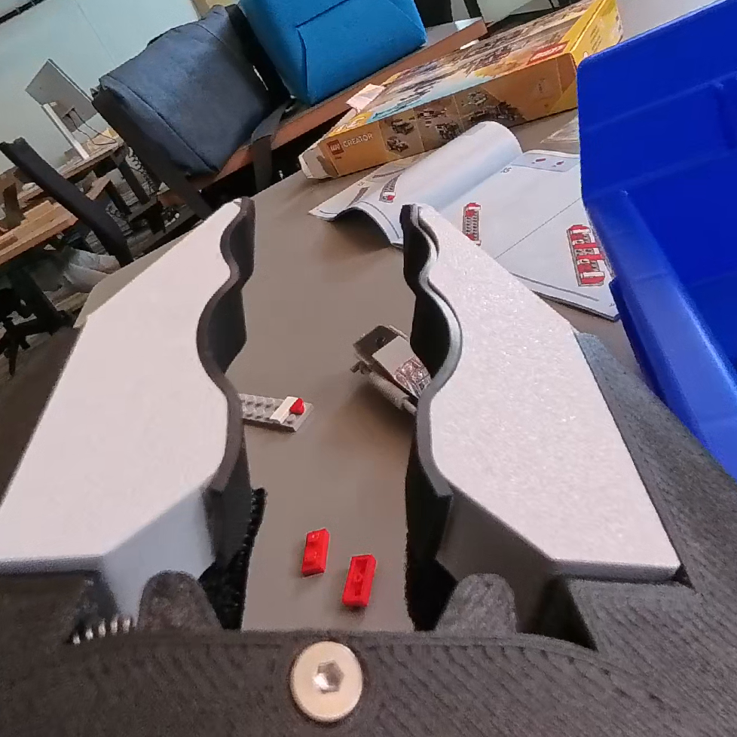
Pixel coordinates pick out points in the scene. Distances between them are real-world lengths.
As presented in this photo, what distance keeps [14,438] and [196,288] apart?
0.037 metres

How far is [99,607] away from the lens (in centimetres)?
6.6

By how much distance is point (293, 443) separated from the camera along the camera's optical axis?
0.293m

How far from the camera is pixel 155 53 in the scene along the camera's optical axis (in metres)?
1.075

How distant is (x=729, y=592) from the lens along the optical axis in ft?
0.227

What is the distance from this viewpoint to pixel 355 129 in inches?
22.60

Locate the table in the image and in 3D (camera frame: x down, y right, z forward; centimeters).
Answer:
(310, 308), at (-4.5, -4.2, 40.1)

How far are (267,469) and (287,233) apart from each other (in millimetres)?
325

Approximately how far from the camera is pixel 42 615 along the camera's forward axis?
61 mm

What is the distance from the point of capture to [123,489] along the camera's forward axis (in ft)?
0.234

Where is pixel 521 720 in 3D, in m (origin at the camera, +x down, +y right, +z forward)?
(0.027, 0.012, 0.055)

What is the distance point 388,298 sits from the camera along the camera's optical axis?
365 millimetres

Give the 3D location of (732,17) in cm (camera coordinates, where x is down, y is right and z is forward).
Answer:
(-12.2, 12.2, 19.8)
